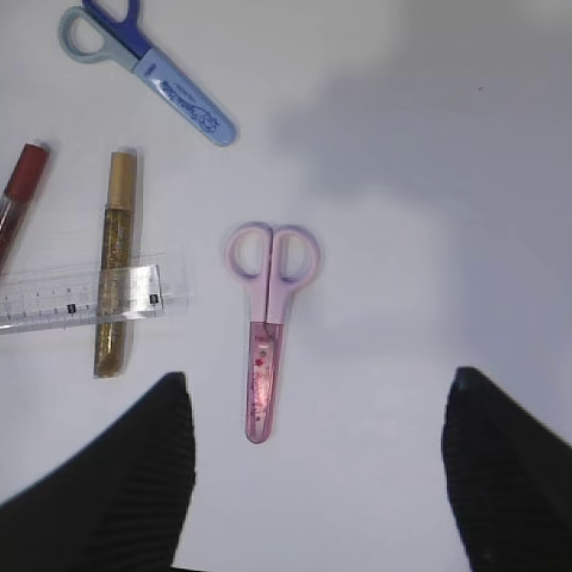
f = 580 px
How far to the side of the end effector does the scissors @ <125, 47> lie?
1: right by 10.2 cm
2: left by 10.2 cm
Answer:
2
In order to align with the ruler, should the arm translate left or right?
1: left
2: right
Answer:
1
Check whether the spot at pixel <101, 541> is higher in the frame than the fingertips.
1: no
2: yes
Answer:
1
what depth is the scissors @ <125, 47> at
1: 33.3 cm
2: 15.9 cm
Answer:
1
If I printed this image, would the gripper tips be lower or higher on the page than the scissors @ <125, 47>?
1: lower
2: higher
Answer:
1
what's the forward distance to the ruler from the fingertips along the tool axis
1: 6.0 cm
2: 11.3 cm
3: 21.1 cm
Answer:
3
